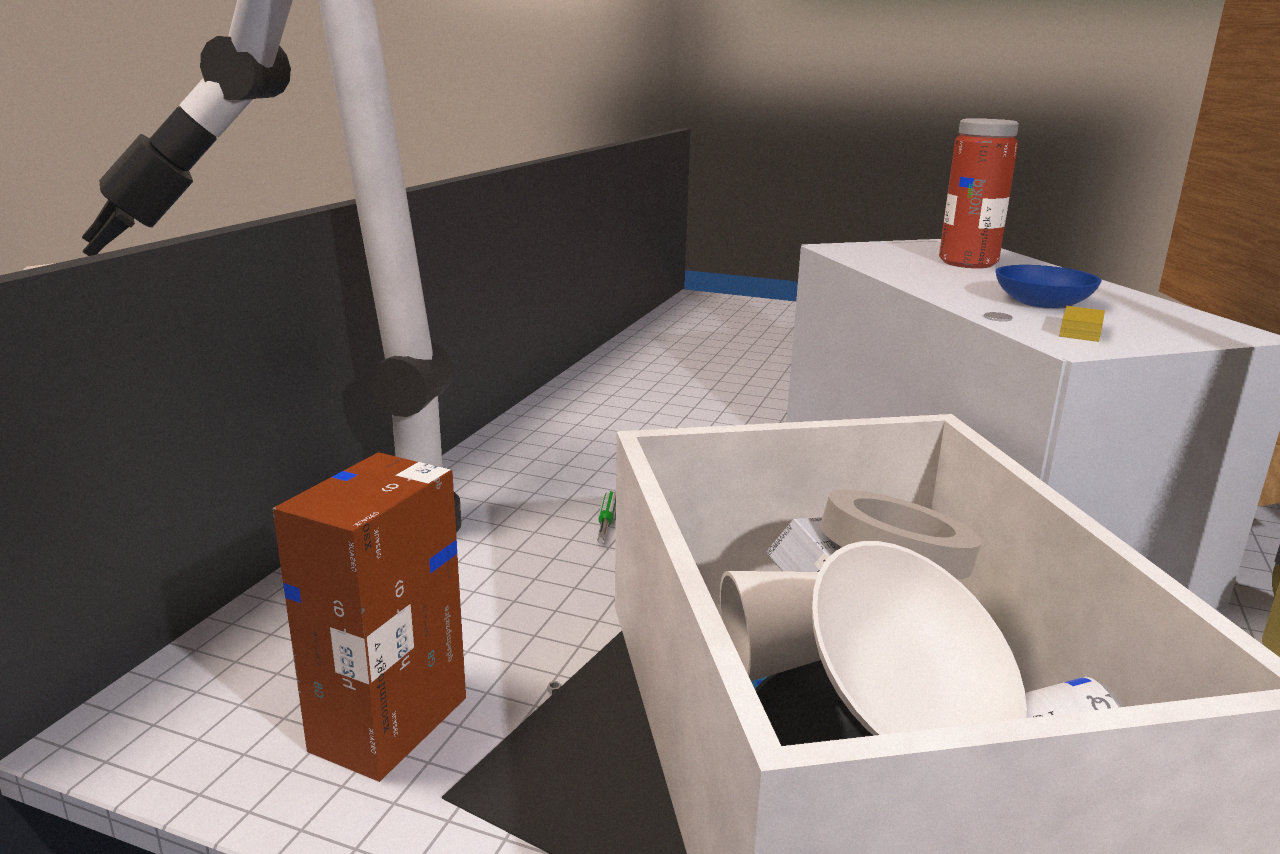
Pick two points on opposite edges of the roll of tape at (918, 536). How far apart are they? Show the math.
True size ≈ 10.8 cm
Endpoints: (825, 510), (977, 553)
Size in the image = √((977 - 825)² + (553 - 510)²) = 158 px
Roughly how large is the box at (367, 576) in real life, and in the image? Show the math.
True size ≈ 21.6 cm
Endpoints: (361, 461), (380, 780)
Size in the image = √((380 - 361)² + (780 - 461)²) = 320 px
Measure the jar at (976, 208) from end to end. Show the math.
True size ≈ 14.9 cm
Endpoints: (969, 267), (989, 119)
Size in the image = √((989 - 969)² + (267 - 119)²) = 149 px
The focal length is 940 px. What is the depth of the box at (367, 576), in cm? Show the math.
Distance = focal length · true size / size in the image = 940 · 21.6 / 320 = 63.5 cm
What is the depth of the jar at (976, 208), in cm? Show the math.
Distance = focal length · true size / size in the image = 940 · 14.9 / 149 = 94.0 cm
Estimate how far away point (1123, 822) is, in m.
0.47
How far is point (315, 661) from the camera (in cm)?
62.5
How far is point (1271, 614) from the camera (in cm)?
80.2
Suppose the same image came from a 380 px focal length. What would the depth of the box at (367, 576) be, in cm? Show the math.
Distance = focal length · true size / size in the image = 380 · 21.6 / 320 = 25.6 cm
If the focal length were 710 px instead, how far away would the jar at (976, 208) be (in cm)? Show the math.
Distance = focal length · true size / size in the image = 710 · 14.9 / 149 = 71.0 cm
